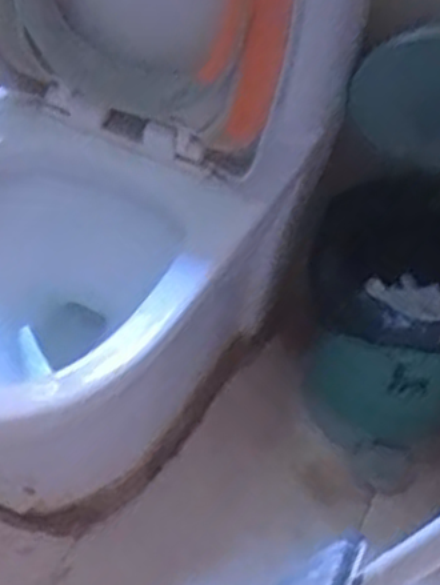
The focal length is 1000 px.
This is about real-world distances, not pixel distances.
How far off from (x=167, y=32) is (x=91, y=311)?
0.357 metres

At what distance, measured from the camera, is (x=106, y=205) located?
3.809 feet

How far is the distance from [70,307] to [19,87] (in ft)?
0.868

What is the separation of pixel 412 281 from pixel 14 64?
0.573 m

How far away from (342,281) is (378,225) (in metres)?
0.124

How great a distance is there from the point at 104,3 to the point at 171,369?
1.708 feet

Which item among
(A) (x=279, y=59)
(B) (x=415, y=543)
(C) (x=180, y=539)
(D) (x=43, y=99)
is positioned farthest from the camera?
(C) (x=180, y=539)

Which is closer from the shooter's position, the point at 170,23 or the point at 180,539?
the point at 170,23

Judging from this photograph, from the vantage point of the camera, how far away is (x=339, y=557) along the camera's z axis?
88.6 centimetres

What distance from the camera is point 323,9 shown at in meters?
1.167

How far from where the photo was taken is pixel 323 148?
4.127 ft

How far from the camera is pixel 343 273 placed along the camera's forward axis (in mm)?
1250

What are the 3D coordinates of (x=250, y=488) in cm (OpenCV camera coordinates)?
(3.8, 25.1, 129.3)

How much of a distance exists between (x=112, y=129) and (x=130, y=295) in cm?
19.5

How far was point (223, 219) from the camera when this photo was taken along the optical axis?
1.099 meters

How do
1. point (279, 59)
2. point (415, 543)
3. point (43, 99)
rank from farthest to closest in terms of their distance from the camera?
point (43, 99)
point (279, 59)
point (415, 543)

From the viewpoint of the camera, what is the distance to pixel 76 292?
1.194 m

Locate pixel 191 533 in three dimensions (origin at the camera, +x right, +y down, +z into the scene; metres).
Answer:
(-0.036, 0.300, 1.254)

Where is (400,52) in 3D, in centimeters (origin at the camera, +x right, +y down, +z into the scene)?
(21.7, -28.9, 120.0)

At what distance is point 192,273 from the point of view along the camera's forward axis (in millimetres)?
1117

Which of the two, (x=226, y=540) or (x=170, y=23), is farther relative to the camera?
(x=226, y=540)

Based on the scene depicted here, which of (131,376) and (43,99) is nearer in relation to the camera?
(43,99)

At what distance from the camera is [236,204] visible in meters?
1.090
